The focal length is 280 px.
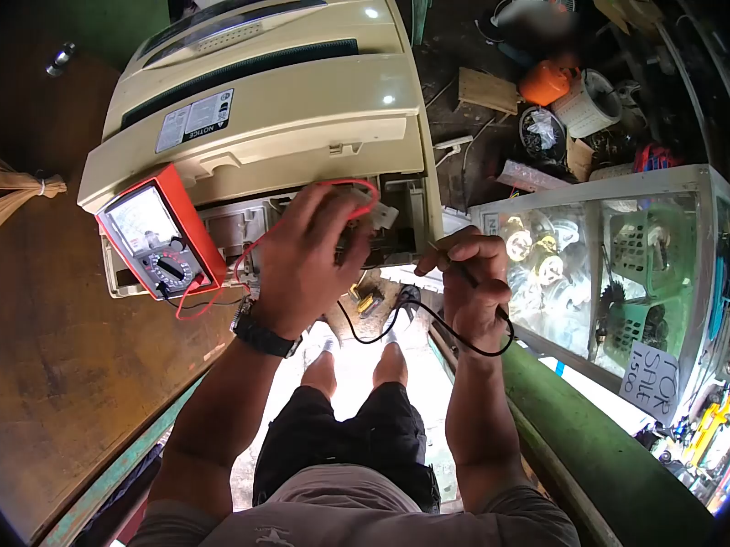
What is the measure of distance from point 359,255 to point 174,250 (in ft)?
0.699

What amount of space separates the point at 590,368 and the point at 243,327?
646 millimetres

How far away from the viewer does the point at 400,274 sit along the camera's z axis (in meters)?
1.213

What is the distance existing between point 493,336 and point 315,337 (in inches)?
41.74

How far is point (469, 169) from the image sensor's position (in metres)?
1.116

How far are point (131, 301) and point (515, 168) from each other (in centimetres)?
130.0

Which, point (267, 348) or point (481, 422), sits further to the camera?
point (481, 422)

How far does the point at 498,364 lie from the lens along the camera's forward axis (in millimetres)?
274

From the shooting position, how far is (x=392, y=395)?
71.8cm

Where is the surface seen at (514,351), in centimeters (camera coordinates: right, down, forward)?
(46.9, 24.6, 76.7)

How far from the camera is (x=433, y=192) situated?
0.977 feet

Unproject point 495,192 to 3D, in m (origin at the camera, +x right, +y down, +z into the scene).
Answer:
(0.639, -0.395, 1.228)

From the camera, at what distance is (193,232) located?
0.263m

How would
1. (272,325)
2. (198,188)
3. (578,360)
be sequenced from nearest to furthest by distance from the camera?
(272,325) → (198,188) → (578,360)

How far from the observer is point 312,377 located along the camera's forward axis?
906 millimetres

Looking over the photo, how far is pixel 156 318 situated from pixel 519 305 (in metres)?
1.187

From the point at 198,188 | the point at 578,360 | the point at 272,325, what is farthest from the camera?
the point at 578,360

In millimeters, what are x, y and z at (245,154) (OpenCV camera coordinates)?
(-122, -122, 251)

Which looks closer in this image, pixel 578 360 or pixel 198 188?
pixel 198 188

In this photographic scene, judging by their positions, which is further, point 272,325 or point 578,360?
point 578,360

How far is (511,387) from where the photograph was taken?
57.2 centimetres

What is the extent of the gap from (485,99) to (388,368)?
1.150 meters

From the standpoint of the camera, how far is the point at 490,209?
0.943 m
